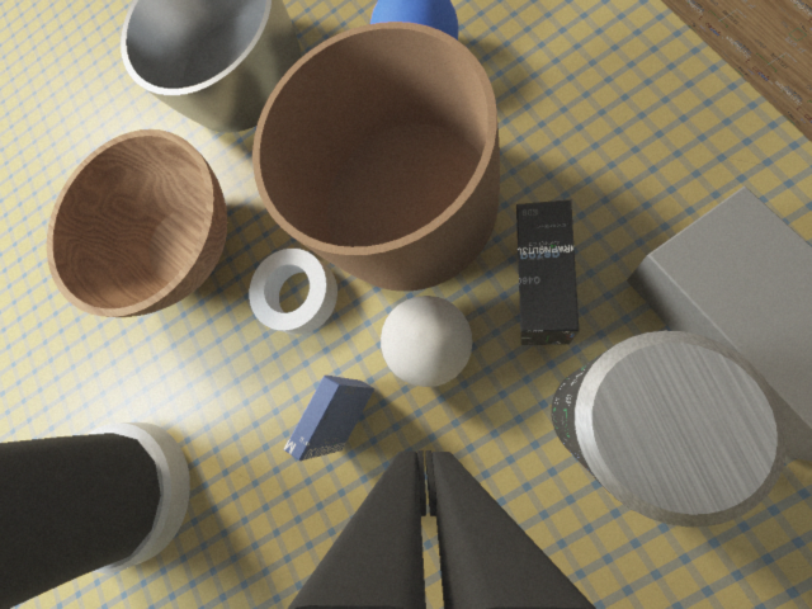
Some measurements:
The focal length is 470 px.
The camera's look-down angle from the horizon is 72 degrees.
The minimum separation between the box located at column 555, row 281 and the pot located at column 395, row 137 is 0.5 inches.
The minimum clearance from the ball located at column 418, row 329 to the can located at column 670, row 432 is 1.9 inches.
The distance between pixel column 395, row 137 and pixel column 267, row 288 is 5.1 inches.
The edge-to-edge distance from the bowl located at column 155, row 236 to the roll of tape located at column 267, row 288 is 0.9 inches.
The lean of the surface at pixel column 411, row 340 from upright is 81 degrees.
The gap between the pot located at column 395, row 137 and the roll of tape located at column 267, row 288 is 0.3 inches.
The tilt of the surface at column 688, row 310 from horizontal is 90 degrees.
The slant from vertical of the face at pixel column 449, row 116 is 4 degrees.
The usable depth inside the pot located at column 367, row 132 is 3.1 inches.
